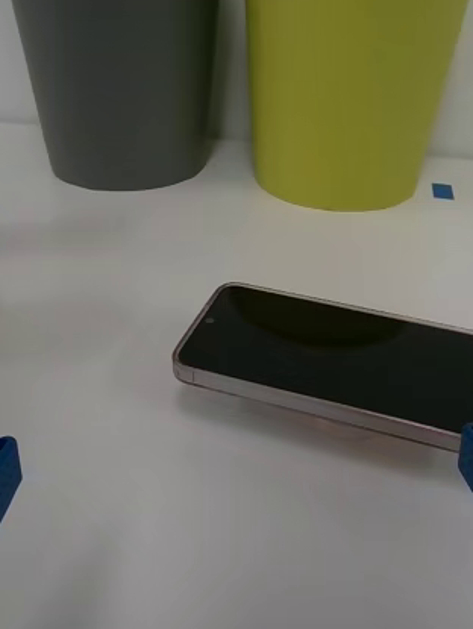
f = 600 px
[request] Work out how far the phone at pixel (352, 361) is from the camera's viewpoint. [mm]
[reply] roughly 287 mm
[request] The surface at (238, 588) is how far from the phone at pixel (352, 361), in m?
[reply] roughly 0.113 m
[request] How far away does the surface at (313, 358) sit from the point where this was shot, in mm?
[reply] roughly 288 mm
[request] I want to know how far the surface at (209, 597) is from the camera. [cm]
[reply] roughly 23.0 cm
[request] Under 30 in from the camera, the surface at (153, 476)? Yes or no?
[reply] yes
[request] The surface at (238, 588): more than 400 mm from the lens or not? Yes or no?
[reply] no
